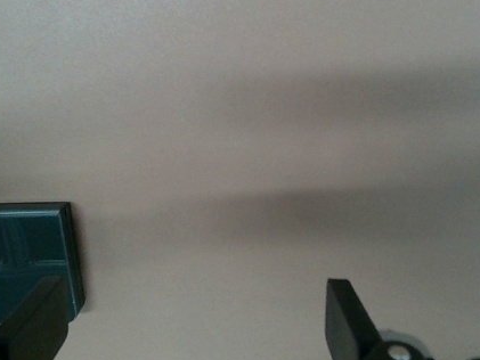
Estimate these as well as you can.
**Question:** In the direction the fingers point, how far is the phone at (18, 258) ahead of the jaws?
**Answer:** About 121 mm along the axis.

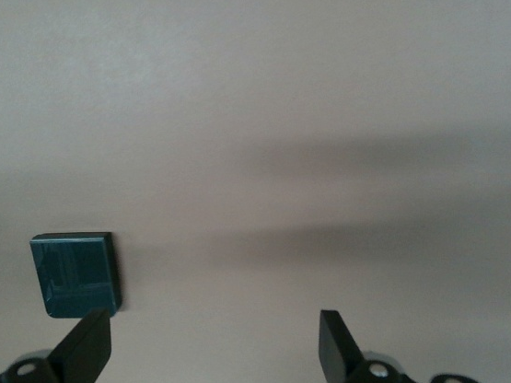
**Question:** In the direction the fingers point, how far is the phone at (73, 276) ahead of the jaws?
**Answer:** About 163 mm along the axis.

